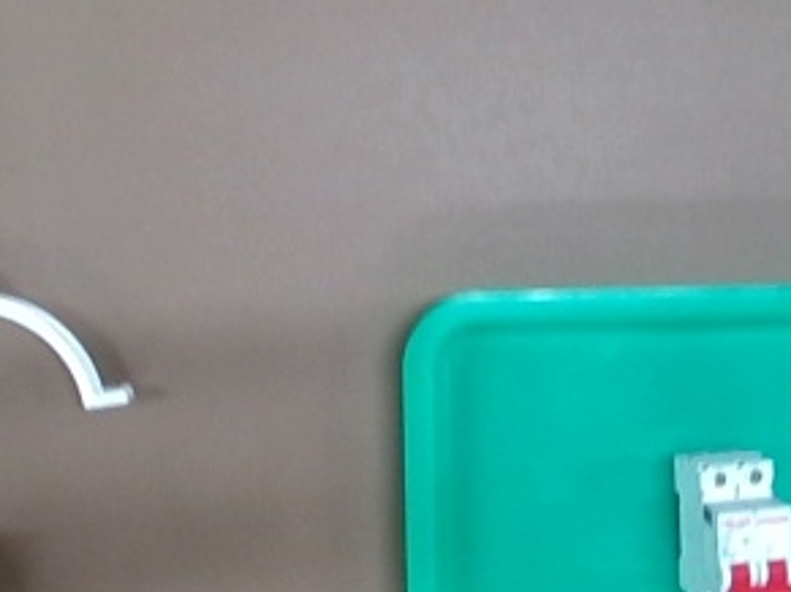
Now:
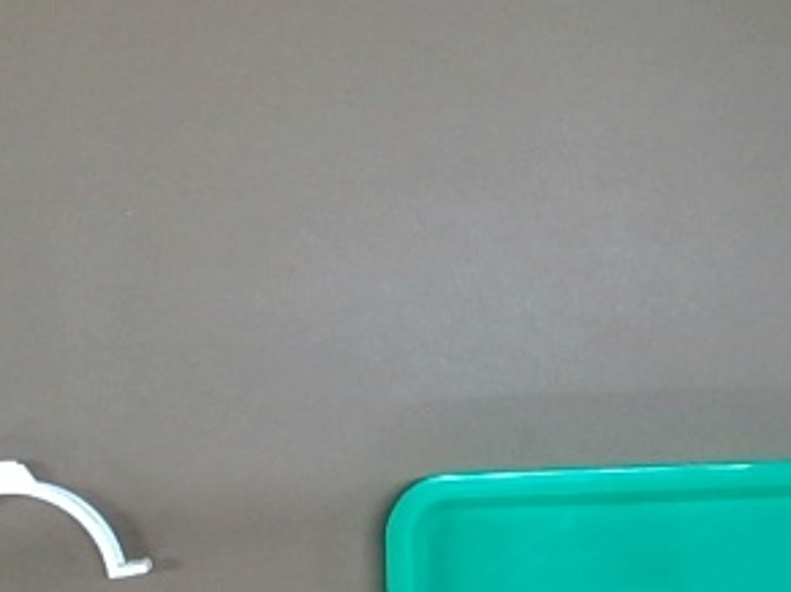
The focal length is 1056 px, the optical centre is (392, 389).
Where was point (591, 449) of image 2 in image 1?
[644, 266]
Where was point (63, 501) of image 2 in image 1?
[30, 318]
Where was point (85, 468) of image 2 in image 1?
[54, 279]
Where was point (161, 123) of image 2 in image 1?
out of view
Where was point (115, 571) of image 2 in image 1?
[91, 400]
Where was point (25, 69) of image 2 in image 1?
out of view
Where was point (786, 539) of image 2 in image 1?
out of view
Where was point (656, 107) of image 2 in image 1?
out of view
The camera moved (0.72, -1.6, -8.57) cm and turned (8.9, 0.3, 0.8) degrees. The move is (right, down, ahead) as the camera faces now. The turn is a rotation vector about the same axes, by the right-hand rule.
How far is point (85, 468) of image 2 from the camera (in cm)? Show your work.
In image 1: (54, 279)
Lens distortion: small
Without the rotation = (54, 279) rotated by (-8.9, -0.3, -0.8) degrees = (49, 448)
Disparity in x = 49 - 85 = -36 px
Pixels from centre = 49 - 392 = -343 px
Depth = (focal length * move right - pixels from centre * move ahead) / disparity = (1056 * 0.72 - (-343) * (-8.57)) / (-36) = (760.32 - 2939.51) / (-36) = -2179.19 / (-36) = 60.5 cm
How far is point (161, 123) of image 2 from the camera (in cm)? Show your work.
In image 1: out of view, so can't triangulate
Estimated depth ~ 60.5 cm
